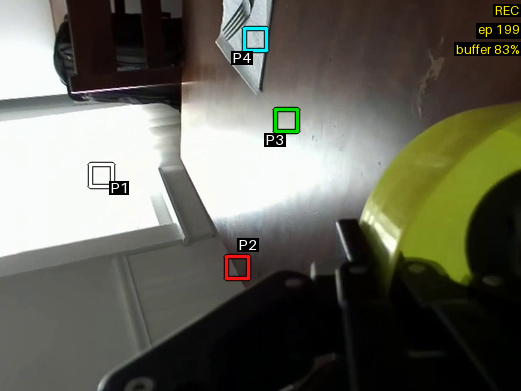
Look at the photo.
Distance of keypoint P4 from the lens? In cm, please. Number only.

57.6

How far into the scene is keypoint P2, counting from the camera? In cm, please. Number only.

83.1

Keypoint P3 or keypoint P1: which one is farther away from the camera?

keypoint P1

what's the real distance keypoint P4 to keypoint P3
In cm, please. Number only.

11.8

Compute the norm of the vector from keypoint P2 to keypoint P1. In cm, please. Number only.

127.0

